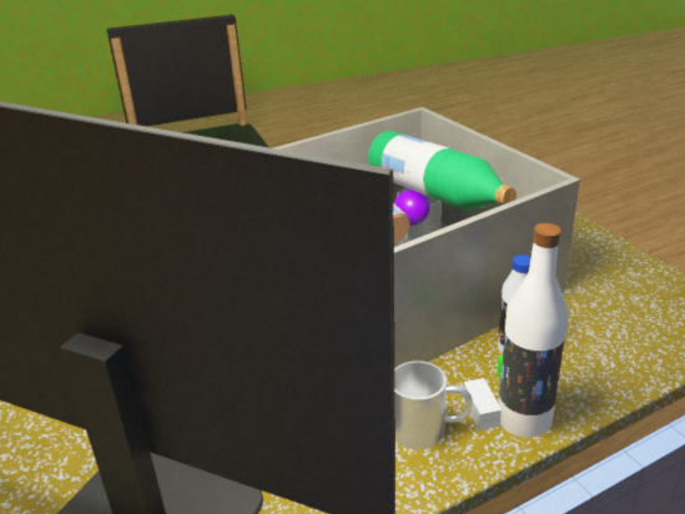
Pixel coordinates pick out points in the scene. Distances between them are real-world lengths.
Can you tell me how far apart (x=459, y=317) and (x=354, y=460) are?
47.9 cm

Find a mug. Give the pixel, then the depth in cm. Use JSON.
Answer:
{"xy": [426, 412], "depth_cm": 92.7}

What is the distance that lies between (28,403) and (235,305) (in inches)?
14.98

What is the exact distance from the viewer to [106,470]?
32.09 inches

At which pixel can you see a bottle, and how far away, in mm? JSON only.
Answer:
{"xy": [439, 171], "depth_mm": 1182}

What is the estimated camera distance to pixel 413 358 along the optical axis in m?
1.086

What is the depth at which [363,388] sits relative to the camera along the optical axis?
613 millimetres

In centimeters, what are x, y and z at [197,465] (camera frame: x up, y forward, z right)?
(-21.9, 78.3, -15.1)

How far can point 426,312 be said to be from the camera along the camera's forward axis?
3.463ft

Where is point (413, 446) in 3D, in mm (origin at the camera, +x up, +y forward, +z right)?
(-249, 959, 94)

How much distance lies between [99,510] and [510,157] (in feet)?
2.679

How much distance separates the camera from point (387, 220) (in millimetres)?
516

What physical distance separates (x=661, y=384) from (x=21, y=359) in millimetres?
846

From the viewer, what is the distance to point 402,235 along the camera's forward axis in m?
1.208

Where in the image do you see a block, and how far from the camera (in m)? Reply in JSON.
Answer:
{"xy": [483, 404], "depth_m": 0.981}

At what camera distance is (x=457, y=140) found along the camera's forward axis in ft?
4.397

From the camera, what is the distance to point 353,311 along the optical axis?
22.61 inches

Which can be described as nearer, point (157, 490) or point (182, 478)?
point (157, 490)
